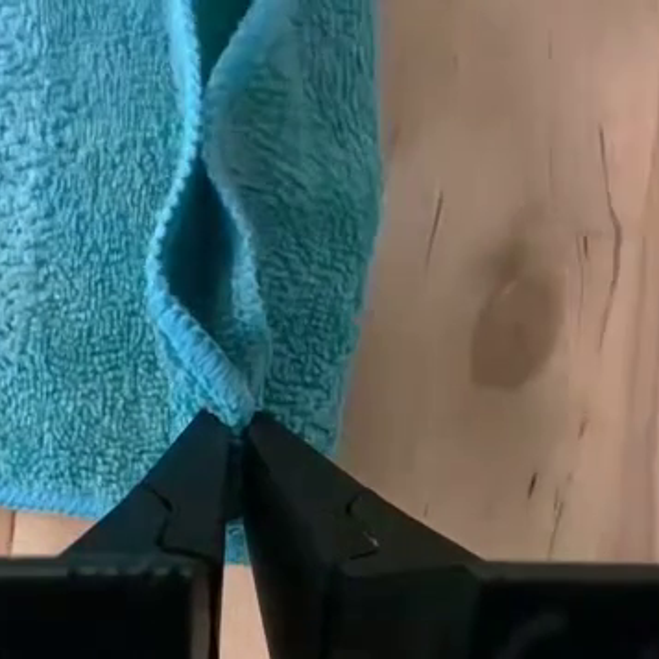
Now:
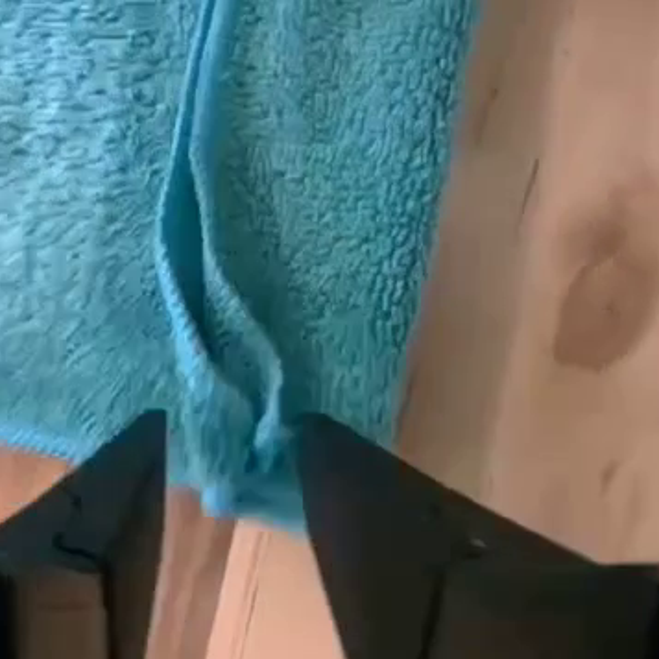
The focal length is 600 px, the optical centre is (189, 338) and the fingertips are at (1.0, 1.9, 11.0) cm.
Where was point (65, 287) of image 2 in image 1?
[1, 335]
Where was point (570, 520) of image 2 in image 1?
[498, 534]
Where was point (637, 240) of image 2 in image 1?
[535, 266]
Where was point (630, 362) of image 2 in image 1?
[540, 378]
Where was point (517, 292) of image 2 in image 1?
[433, 319]
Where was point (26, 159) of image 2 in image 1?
out of view
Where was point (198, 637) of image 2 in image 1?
out of view
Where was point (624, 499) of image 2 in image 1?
[547, 510]
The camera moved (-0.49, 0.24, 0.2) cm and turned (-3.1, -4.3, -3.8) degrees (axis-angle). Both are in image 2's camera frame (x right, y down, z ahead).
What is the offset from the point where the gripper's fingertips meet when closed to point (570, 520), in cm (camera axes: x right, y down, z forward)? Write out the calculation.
In image 1: (498, 534)
Lens distortion: small
Corrected for the turn = (498, 534) rotated by (3.1, 4.3, 3.8) degrees = (538, 528)
Parallax in x = 538 - 570 = -32 px
Pixels from centre = 538 - 189 = 349 px
Depth = (focal length · move right - pixels from centre · move ahead) / parallax = (600 · (-0.49) - 349 · 0.2) / (-32) = (-294 - 69.8) / (-32) = -363.8 / (-32) = 11.4 cm
Right of the camera = (x - centre x) · depth / focal length = (570 - 189) · 11.4 / 600 = 7.2 cm
Down from the camera = (y - centre y) · depth / focal length = (520 - 338) · 11.4 / 600 = 3.5 cm
From the fingertips = (right, down, depth) - fingertips = (7.2, 3.5, 11.4) - (1.0, 1.9, 11.0) = (6.2, 1.6, 0.4) cm
Would closing now pinch that exact spot? no
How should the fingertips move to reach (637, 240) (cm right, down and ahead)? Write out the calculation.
In image 1: (535, 266)
Lens distortion: small
Corrected for the turn = (535, 266) rotated by (3.1, 4.3, 3.8) degrees = (606, 255)
Parallax in x = 606 - 637 = -31 px
Pixels from centre = 606 - 189 = 417 px
Depth = (focal length · move right - pixels from centre · move ahead) / parallax = (600 · (-0.49) - 417 · 0.2) / (-31) = (-294 - 83.4) / (-31) = -377.4 / (-31) = 12.2 cm
Right of the camera = (x - centre x) · depth / focal length = (637 - 189) · 12.2 / 600 = 9.1 cm
Down from the camera = (y - centre y) · depth / focal length = (240 - 338) · 12.2 / 600 = -2.0 cm
From the fingertips = (right, down, depth) - fingertips = (9.1, -2.0, 12.2) - (1.0, 1.9, 11.0) = (8.1, -3.9, 1.2) cm
Would closing now pinch that exact spot? no
